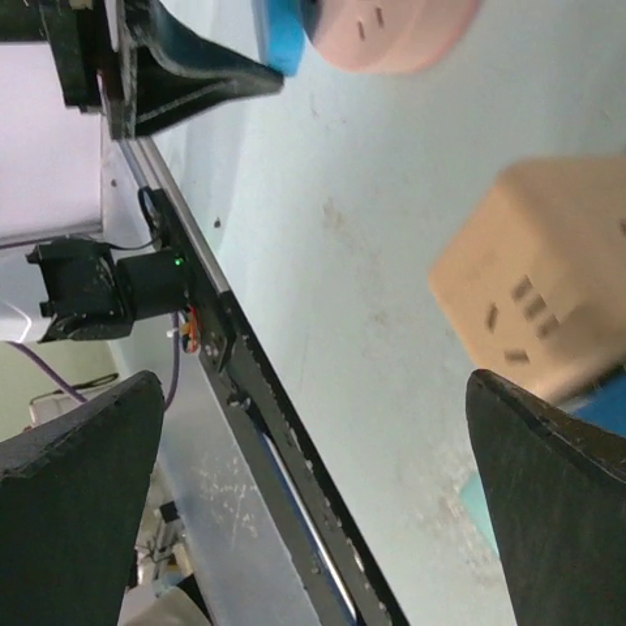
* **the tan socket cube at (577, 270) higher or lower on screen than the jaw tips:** higher
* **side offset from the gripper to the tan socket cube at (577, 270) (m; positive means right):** 0.07
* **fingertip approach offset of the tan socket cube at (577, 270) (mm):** 16
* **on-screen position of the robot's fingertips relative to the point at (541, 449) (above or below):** above
